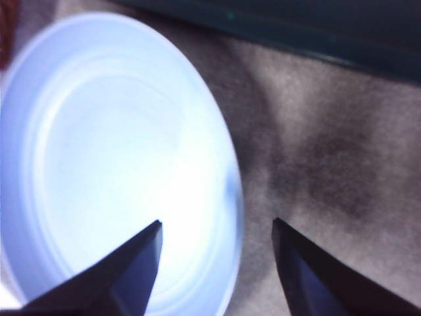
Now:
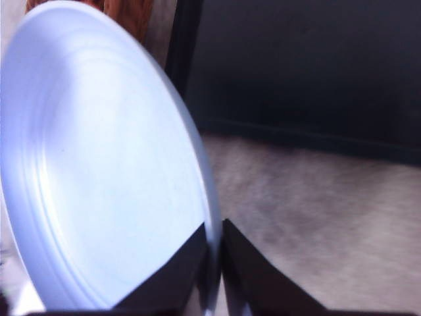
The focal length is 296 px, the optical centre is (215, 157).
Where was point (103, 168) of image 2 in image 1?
out of view
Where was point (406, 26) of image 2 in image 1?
out of view
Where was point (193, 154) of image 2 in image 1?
moved
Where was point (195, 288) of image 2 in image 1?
on the gripper
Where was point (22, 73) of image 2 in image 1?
out of view
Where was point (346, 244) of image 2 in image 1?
[304, 189]
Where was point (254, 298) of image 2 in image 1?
on the gripper
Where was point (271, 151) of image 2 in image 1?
[221, 48]
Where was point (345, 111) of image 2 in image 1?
out of view
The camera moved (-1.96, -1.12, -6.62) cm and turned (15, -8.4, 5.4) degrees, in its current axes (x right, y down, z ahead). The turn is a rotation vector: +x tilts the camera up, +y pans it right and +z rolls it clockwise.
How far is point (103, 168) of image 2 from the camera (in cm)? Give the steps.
Same point in image 1: out of view, so can't triangulate
Depth ~ 16.8 cm
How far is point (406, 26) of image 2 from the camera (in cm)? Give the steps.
Same point in image 1: out of view, so can't triangulate
Depth ~ 17.3 cm
